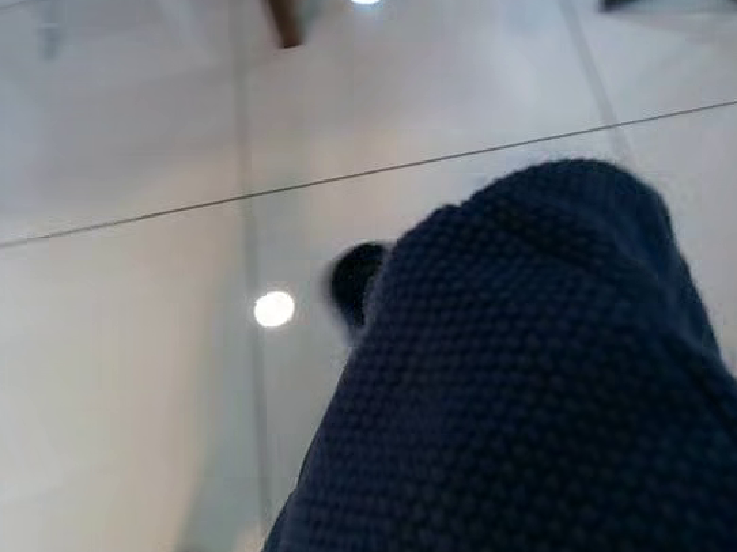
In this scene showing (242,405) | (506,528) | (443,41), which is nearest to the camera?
(506,528)

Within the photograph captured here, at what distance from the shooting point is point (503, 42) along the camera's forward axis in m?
0.907

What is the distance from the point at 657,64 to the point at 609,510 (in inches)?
38.39

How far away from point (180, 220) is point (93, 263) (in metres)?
0.156

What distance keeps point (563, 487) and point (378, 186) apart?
0.804 metres

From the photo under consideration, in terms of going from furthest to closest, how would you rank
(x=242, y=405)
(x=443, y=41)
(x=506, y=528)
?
(x=443, y=41), (x=242, y=405), (x=506, y=528)

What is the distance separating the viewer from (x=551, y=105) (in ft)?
2.833

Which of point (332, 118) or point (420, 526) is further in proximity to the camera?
point (332, 118)

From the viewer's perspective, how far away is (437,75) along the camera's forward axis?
90.2 centimetres

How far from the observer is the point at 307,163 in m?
0.882

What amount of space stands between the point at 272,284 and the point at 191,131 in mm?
324

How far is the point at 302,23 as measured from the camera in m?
0.972

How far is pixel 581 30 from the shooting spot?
89.7cm

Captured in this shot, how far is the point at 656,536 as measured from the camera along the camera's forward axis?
6.1cm

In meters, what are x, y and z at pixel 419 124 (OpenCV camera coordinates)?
(0.081, -0.241, 0.878)

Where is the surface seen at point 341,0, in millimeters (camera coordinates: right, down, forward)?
(-48, -489, 975)

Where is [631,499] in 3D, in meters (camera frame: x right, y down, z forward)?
(0.030, 0.025, 0.063)

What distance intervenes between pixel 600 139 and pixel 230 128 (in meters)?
0.591

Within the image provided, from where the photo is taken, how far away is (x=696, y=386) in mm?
68

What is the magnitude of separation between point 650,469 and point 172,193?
36.35 inches

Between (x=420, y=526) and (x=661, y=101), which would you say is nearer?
(x=420, y=526)

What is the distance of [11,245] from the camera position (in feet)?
3.013

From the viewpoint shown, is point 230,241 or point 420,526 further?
point 230,241
